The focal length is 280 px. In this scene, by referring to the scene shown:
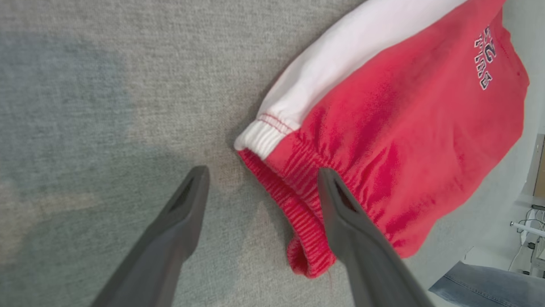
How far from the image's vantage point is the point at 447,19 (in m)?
0.18

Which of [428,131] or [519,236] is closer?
[428,131]

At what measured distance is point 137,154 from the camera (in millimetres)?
104

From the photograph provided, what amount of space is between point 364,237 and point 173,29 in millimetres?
99

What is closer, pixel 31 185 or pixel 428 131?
pixel 31 185

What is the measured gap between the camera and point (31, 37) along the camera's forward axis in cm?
8.0

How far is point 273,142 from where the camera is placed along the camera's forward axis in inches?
4.71

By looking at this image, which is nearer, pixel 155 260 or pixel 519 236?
pixel 155 260

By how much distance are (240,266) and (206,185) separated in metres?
0.07

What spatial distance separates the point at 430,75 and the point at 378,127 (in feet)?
0.17

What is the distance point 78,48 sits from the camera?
88 mm

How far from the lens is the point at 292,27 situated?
0.14 metres

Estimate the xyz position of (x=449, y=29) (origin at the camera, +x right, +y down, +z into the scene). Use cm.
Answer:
(11.0, -7.8, 17.9)

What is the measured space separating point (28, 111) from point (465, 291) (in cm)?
118.2

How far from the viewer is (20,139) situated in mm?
82

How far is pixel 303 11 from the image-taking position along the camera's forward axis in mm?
142

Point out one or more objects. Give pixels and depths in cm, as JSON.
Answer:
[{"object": "waistband", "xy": [300, 214], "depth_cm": 13.1}]

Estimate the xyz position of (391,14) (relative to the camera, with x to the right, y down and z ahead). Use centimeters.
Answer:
(6.6, -7.7, 15.8)
